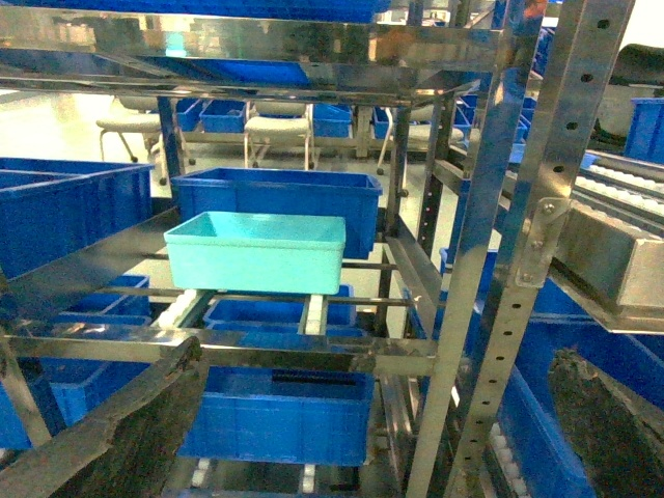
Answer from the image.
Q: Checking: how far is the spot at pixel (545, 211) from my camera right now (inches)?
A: I'd say 20.4 inches.
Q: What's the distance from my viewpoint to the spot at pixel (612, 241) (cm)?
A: Roughly 45.1 centimetres.
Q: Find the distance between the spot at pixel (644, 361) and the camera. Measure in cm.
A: Depth: 81.2 centimetres.
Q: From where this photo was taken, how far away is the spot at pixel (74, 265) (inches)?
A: The camera is 30.4 inches from the spot at pixel (74, 265).
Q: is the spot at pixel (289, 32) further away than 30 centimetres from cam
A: yes
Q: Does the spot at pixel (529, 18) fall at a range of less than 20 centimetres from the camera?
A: no
